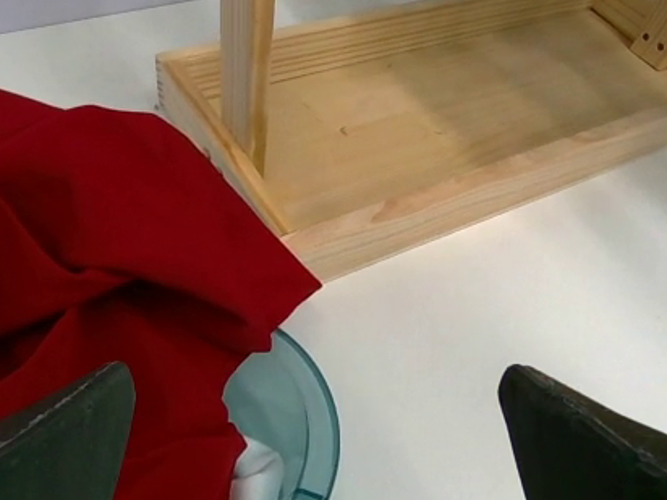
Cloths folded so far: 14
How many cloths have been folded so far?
14 cloths
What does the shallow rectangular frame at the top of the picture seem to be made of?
Light-coloured wood
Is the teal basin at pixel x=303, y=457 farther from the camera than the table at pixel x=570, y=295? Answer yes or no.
No
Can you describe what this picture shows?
A red cloth is draped over a teal basin on a white surface, with a pale wooden frame with legs behind it and two dark gripper fingers at the bottom edge.
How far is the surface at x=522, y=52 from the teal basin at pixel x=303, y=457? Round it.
Somewhere around 56 cm.
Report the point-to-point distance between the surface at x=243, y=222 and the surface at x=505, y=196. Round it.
That's roughly 26 cm.
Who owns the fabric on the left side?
I can't tell from the photo who owns it.
